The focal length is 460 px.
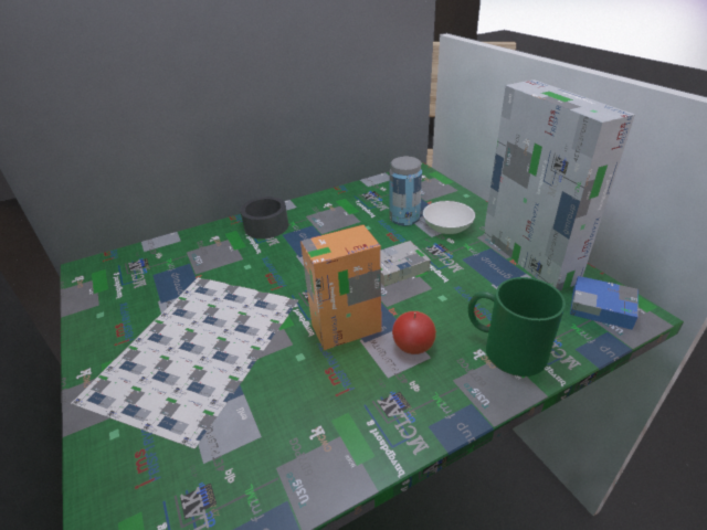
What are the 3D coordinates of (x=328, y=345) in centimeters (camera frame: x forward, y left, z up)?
(69.8, 3.8, -12.2)

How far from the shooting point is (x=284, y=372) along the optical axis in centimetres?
67.0

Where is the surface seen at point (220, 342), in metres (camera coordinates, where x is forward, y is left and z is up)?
(0.724, 0.210, -0.123)

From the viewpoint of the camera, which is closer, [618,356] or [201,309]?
[618,356]

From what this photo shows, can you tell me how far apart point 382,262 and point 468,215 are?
0.246m

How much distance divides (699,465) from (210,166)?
4.755 feet

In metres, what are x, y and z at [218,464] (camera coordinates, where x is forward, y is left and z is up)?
(0.560, 0.165, -0.244)

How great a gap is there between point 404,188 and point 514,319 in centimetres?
40.4

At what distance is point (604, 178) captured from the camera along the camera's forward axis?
66.9 centimetres

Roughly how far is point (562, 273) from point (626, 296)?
0.325ft

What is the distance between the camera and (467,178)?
1149 millimetres

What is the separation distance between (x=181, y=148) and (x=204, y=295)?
0.310 meters

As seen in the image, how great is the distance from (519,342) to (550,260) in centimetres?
22.3

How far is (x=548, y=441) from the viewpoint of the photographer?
1195 mm

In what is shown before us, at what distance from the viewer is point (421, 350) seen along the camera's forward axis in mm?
660

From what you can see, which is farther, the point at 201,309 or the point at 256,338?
the point at 201,309

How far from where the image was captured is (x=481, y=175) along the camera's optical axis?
110.0 centimetres

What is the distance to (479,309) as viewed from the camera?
758 mm

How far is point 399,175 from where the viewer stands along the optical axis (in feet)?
2.969

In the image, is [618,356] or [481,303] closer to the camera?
[618,356]

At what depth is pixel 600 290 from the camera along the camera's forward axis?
73.9 centimetres
